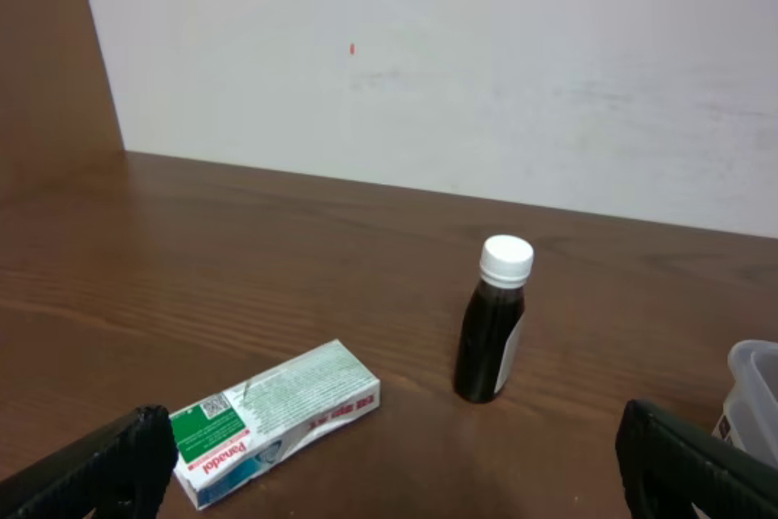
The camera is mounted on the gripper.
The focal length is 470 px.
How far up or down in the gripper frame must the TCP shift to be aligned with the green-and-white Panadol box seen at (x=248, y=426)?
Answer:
down by 122 millimetres
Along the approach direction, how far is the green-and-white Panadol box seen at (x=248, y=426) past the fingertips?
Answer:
119 millimetres
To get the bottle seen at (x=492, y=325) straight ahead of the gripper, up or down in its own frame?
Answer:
down
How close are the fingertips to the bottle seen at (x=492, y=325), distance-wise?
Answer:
203 millimetres
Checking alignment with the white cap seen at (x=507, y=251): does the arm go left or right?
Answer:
right
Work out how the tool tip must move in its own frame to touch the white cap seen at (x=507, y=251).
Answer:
right by 71 millimetres, then down by 43 millimetres, then forward by 176 millimetres
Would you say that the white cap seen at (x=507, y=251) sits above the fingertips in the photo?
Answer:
yes
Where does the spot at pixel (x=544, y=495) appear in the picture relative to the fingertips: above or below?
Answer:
below
